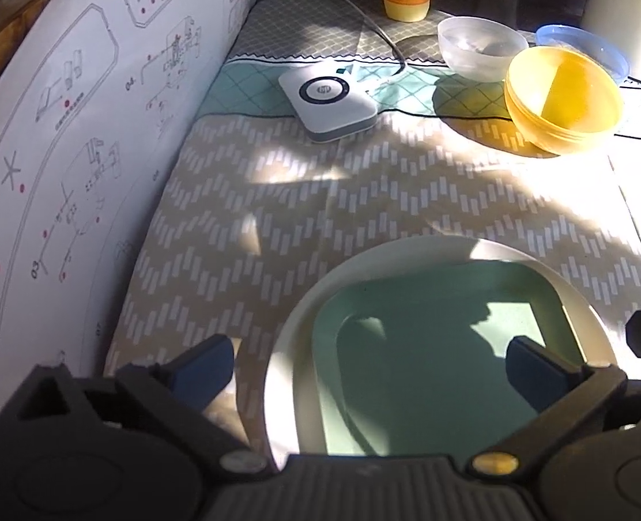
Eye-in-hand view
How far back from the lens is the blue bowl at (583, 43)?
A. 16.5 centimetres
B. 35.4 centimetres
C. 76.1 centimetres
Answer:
B
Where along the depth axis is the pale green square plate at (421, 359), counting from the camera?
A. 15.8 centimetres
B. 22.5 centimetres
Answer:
B
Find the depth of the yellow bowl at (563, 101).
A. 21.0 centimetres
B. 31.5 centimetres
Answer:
B
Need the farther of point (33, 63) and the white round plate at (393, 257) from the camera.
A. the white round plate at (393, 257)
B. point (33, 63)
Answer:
A
